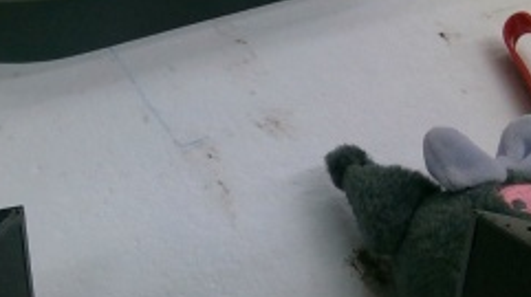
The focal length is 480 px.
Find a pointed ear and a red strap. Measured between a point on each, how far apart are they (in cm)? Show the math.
Pointed ear: at (463, 166), depth ≈ 14.4 cm
Red strap: at (521, 25), depth ≈ 24.3 cm
Offset across the image ≈ 11.7 cm
Depth offset = 24.3 - 14.4 = 9.9 cm
Distance = √(offset across the image² + depth offset²) = √(11.7² + 9.9²) = 15.3 cm
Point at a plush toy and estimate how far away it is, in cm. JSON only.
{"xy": [525, 183], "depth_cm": 14.0}
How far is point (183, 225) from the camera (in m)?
0.173
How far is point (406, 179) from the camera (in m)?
0.156
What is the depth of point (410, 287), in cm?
14.1
